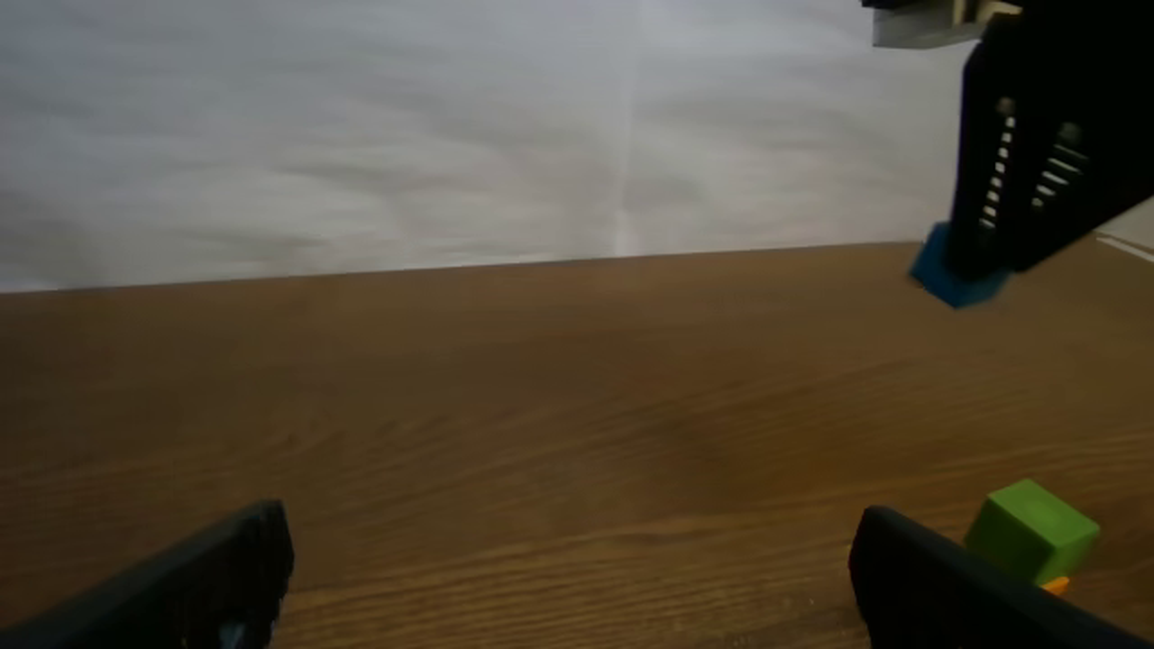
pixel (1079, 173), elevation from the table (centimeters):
22.1
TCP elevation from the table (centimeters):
18.1
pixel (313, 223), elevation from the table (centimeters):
5.4
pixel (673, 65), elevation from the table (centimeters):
21.2
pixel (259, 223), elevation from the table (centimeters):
5.6
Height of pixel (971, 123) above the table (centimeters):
23.0
